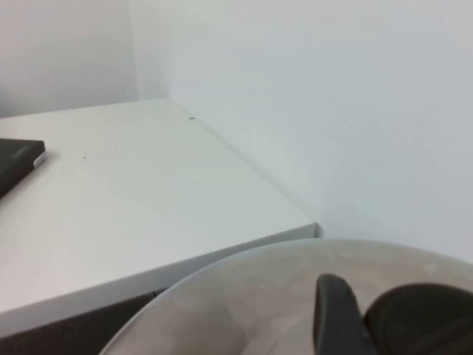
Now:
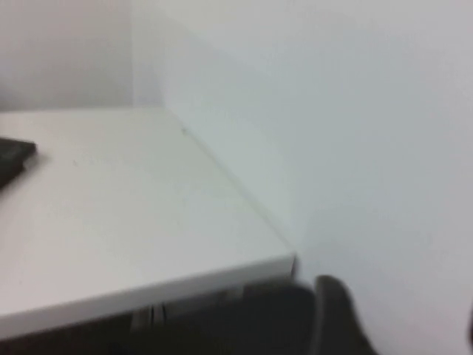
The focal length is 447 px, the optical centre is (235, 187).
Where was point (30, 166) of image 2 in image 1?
[39, 163]
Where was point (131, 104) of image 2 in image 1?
[135, 100]
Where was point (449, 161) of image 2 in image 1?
[471, 95]
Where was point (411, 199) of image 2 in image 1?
[433, 143]
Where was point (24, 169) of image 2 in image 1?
[34, 167]
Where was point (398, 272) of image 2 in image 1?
[426, 224]
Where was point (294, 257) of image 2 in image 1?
[315, 226]
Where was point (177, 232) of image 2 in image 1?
[192, 213]
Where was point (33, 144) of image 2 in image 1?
[41, 142]
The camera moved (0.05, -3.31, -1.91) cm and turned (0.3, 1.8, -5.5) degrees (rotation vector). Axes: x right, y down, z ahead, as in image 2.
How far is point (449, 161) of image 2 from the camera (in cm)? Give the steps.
Match in image 1: (471, 95)
Lens distortion: small
With the camera's turn undone = (471, 95) rotated by (-0.3, -1.8, 5.5) degrees = (461, 121)
Disparity in y = 121 − 161 = -40 px
Pixels from centre = 121 − 187 = -66 px
Depth = (focal length × move down − pixels from centre × move ahead) / disparity = (447 × (-3.31) − (-66) × (-1.91)) / (-40) = (-1479.57 − 126.06) / (-40) = -1605.63 / (-40) = 40.1 cm
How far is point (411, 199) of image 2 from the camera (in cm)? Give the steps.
Match in image 1: (433, 143)
Lens distortion: small
With the camera's turn undone = (433, 143) rotated by (-0.3, -1.8, 5.5) degrees = (420, 164)
Disparity in y = 164 − 199 = -35 px
Pixels from centre = 164 − 187 = -23 px
Depth = (focal length × move down − pixels from centre × move ahead) / disparity = (447 × (-3.31) − (-23) × (-1.91)) / (-35) = (-1479.57 − 43.93) / (-35) = -1523.5 / (-35) = 43.5 cm
